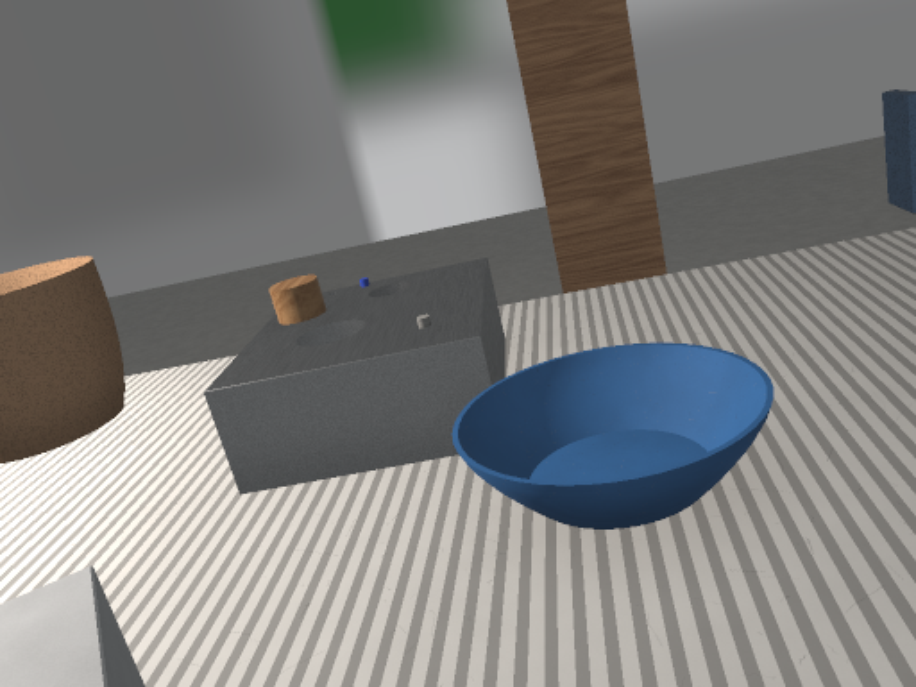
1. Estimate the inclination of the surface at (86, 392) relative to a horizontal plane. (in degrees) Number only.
77
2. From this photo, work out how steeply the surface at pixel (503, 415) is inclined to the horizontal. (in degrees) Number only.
56
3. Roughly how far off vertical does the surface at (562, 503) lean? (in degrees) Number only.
34
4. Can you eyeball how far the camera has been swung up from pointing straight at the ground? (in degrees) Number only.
72
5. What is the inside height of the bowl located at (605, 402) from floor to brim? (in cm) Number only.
4.0
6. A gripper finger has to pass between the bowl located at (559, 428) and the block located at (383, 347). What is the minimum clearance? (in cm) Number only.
0.6
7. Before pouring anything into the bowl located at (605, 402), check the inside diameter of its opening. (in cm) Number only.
15.2
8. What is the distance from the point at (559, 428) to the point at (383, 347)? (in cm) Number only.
11.4
